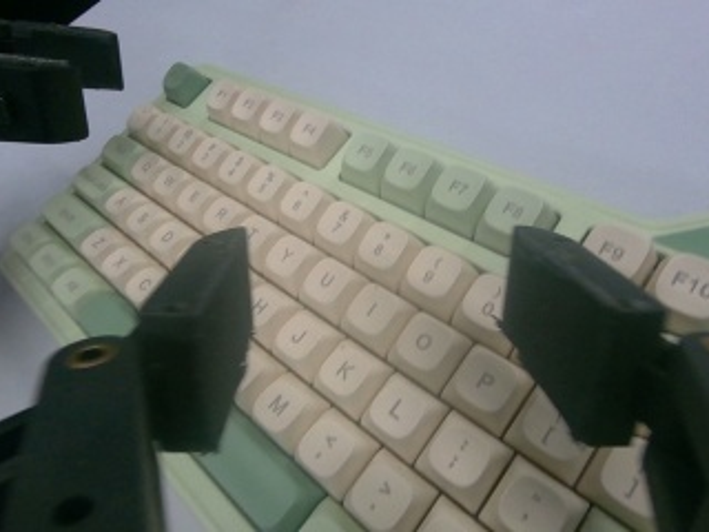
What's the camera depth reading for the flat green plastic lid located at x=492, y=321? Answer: Flat green plastic lid not found
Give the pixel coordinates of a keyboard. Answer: x=353, y=267
